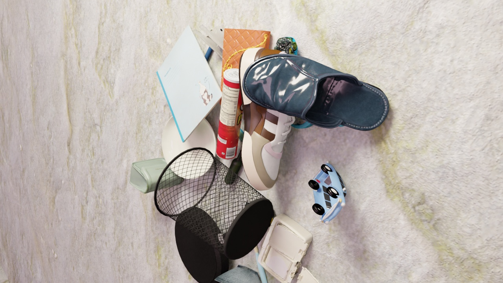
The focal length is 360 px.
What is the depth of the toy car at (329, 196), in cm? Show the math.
Edge pixels: (327, 162), (327, 223)
Real span across the view ≈ 11.3 cm
Span in pixels = 223 - 162 = 61 px
Distance from the camera = focal length · real span / span in pixels = 360 · 11.3 / 61 = 66.7 cm
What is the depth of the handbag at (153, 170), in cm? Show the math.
Edge pixels: (131, 165), (182, 180)
Real span across the view ≈ 15.2 cm
Span in pixels = √((182 - 131)² + (180 - 165)²) = 53 px
Distance from the camera = focal length · real span / span in pixels = 360 · 15.2 / 53 = 103.2 cm
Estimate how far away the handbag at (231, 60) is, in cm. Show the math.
Edge pixels: (223, 31), (223, 86)
Real span across the view ≈ 12.3 cm
Span in pixels = 86 - 31 = 55 px
Distance from the camera = focal length · real span / span in pixels = 360 · 12.3 / 55 = 80.5 cm
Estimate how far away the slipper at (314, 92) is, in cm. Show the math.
Edge pixels: (246, 69), (386, 118)
Real span across the view ≈ 25.7 cm
Span in pixels = √((386 - 246)² + (118 - 69)²) = 148 px
Distance from the camera = focal length · real span / span in pixels = 360 · 25.7 / 148 = 62.5 cm
